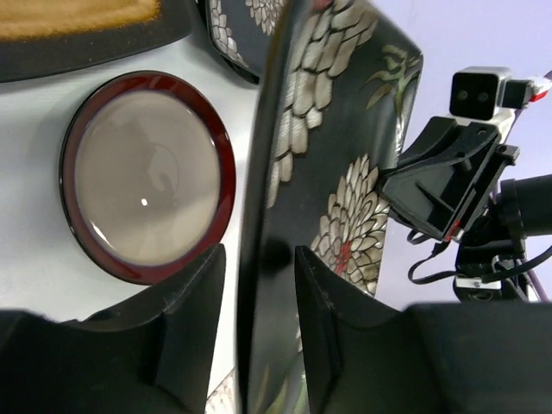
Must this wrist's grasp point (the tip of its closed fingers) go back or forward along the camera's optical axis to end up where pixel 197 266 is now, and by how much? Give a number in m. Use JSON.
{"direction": "back", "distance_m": 0.036}

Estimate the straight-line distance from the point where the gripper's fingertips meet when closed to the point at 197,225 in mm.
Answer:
253

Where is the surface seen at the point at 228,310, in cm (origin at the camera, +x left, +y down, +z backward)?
(5.8, 13.0, -44.8)

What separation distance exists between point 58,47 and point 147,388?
0.749 ft

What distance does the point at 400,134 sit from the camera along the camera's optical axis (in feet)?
0.758

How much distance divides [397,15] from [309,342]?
0.673 meters

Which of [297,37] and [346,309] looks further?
[297,37]

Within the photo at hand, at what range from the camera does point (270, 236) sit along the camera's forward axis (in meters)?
0.125

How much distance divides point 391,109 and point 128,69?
0.767 feet

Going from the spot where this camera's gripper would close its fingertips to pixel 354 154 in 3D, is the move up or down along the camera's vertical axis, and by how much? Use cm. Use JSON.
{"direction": "up", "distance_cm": 5.0}

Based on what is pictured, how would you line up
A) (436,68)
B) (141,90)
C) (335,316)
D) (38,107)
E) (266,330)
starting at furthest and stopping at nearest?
(436,68), (141,90), (38,107), (266,330), (335,316)

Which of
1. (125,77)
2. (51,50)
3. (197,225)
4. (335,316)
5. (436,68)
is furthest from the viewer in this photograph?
(436,68)

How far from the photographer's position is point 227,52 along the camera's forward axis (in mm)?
356

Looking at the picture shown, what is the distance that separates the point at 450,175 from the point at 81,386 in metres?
0.288

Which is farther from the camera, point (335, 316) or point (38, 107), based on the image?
point (38, 107)

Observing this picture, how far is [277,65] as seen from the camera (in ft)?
0.351

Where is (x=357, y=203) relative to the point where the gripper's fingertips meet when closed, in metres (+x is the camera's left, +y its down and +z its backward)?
(-0.060, -0.023, -0.066)

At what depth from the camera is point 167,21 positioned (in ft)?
0.911

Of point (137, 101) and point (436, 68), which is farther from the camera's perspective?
point (436, 68)

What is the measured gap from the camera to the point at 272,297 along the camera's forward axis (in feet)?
0.444

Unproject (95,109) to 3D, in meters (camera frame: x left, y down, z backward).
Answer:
(0.143, -0.083, -0.269)

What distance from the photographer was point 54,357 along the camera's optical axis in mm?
39

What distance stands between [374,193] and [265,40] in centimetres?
29.8

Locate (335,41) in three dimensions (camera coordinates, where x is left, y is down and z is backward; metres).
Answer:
(-0.025, -0.069, -0.135)

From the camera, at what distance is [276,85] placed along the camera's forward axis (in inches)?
4.26

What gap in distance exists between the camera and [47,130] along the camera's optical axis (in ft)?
0.823

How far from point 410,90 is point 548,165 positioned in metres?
0.511
